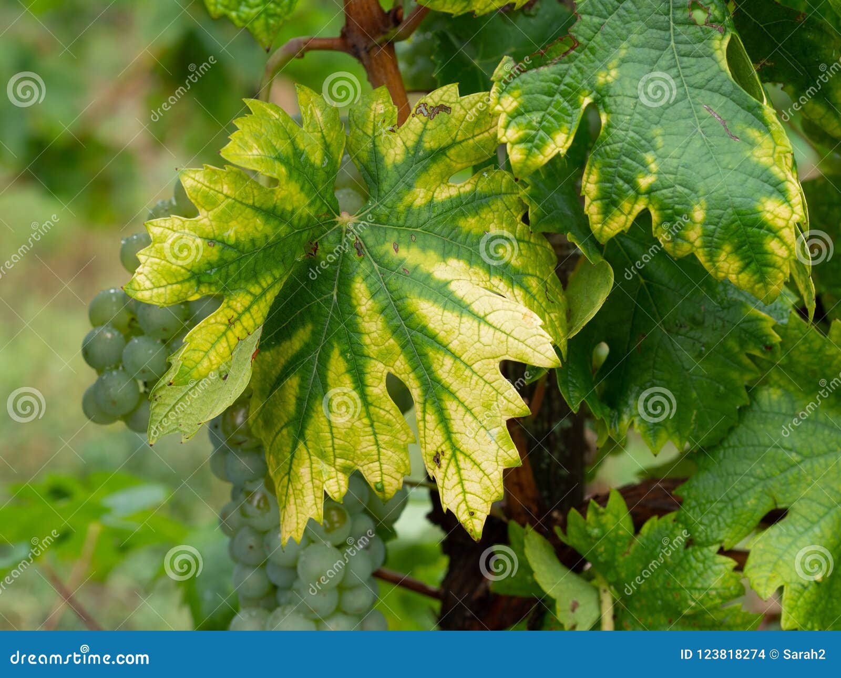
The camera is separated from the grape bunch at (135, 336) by 37 centimeters.
